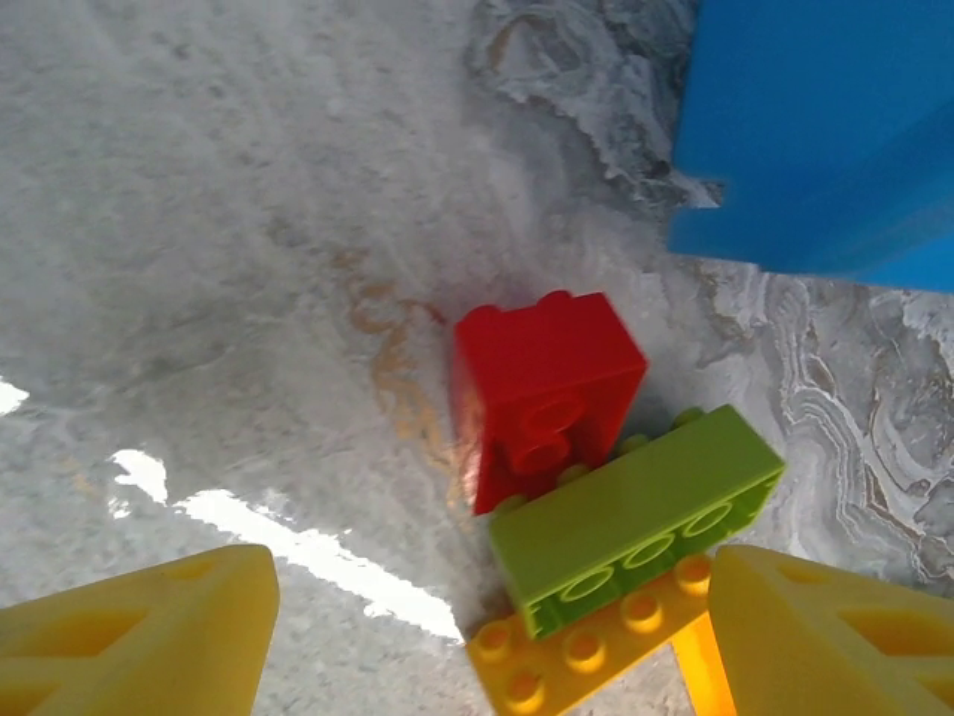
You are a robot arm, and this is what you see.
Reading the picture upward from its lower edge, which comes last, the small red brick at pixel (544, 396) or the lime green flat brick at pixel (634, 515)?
the small red brick
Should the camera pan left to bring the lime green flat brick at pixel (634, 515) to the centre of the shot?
no
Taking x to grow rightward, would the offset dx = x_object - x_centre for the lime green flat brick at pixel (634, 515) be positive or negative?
positive
